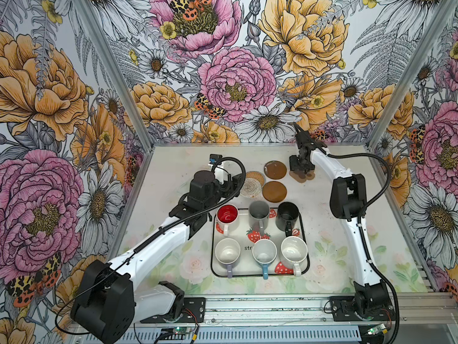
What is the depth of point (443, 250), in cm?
81.9
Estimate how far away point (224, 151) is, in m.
1.23
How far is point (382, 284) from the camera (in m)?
0.67
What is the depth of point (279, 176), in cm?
111.2
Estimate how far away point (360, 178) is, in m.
0.69
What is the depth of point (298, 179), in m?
1.11
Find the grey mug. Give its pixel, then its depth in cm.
(258, 211), 86.2 cm
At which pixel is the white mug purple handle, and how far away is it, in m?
(227, 251), 0.866 m
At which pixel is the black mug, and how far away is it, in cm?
(287, 215), 94.8 cm
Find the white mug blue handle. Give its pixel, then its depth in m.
(264, 252), 0.861 m
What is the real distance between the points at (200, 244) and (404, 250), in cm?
78.0
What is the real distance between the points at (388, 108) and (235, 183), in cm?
85.2
